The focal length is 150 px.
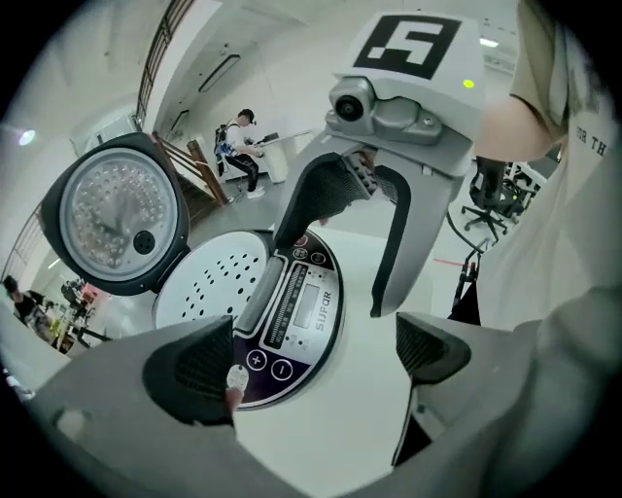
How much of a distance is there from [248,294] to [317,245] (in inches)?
5.48

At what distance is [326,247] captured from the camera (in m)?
0.173

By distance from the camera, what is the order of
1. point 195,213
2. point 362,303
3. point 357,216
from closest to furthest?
point 362,303
point 357,216
point 195,213

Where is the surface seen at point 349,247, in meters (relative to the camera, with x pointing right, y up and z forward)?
(0.110, -0.009, 0.437)

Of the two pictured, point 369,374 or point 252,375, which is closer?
point 252,375

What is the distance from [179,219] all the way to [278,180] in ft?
8.523

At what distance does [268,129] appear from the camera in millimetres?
2338

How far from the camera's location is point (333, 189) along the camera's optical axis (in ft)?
0.471

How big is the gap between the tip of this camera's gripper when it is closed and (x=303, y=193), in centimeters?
10.5

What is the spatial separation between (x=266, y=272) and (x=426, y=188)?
0.496 ft

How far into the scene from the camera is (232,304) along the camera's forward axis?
0.673 feet

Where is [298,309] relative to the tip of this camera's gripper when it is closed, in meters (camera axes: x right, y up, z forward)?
(-0.020, -0.002, 0.009)

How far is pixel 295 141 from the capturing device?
197.1 centimetres

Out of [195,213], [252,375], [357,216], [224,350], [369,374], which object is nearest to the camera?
[224,350]

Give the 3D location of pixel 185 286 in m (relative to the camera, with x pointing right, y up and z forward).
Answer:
(-0.263, -0.086, 0.239)

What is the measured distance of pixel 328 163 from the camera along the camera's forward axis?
0.121 m

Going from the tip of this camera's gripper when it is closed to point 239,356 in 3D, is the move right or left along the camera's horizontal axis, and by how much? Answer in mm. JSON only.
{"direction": "left", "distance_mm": 65}

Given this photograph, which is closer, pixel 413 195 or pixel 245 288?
pixel 413 195

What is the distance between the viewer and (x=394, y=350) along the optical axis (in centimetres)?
22.3

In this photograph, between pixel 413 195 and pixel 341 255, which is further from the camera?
pixel 341 255

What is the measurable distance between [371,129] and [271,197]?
2.275 meters

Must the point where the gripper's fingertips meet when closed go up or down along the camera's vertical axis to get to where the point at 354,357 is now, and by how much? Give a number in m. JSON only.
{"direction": "down", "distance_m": 0.163}

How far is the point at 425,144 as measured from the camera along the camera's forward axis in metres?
0.077

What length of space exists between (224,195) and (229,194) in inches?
20.36

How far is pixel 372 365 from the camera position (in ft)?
0.708

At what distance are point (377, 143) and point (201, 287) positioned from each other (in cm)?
35.0

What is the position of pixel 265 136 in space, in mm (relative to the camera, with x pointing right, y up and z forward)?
(-771, 1756, 2006)
